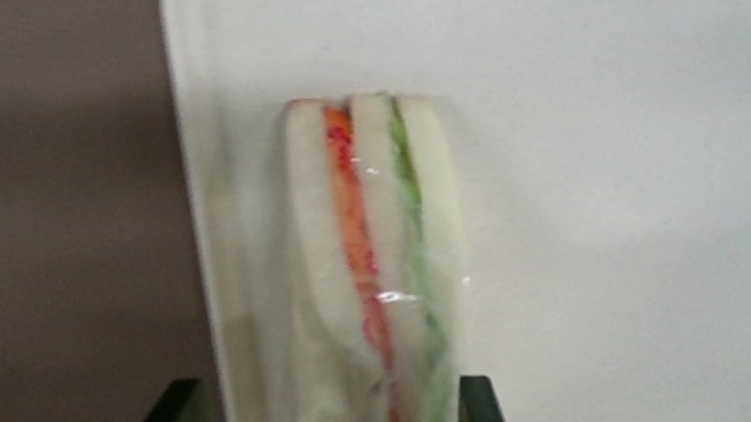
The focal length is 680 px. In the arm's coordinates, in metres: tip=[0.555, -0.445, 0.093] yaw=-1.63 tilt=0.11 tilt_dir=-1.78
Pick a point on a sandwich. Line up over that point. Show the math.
Sandwich: pixel (371, 273)
Where the gripper would land: (376, 388)
Gap right in the image ≈ 0.001 m
Gap up in the image ≈ 0.021 m
Image right, in the arm's axes = (cos(yaw), sin(yaw)) = (cos(-1.63), sin(-1.63)) = (-0.059, -0.998)
Image up, in the arm's axes = (-sin(yaw), cos(yaw)) = (0.998, -0.059)
Move = gap right × image right + gap up × image up = 0.001 × (-0.059, -0.998) + 0.021 × (0.998, -0.059) = (0.021, -0.002) m
Target = tip + move = (0.555, -0.445) + (0.021, -0.002) = (0.576, -0.447) m
Distance to move = √(0.021² + (-0.002)²) = 0.021 m
Lined up before the move (within 0.02 m)? 0.021 ≥ 0.02, so no
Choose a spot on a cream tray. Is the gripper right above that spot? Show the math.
Cream tray: pixel (704, 95)
Where the gripper would land: (376, 388)
Gap right in the image ≈ 0.125 m
Gap up in the image ≈ 0.062 m
Image right, in the arm's axes = (cos(yaw), sin(yaw)) = (cos(-1.63), sin(-1.63)) = (-0.059, -0.998)
Image up, in the arm's axes = (-sin(yaw), cos(yaw)) = (0.998, -0.059)
Move = gap right × image right + gap up × image up = 0.125 × (-0.059, -0.998) + 0.062 × (0.998, -0.059) = (0.055, -0.128) m
Target = tip + move = (0.555, -0.445) + (0.055, -0.128) = (0.610, -0.573) m
Distance to move = √(0.055² + (-0.128)²) = 0.139 m
Lined up (within 0.02 m)? 0.139 ≥ 0.02, so no
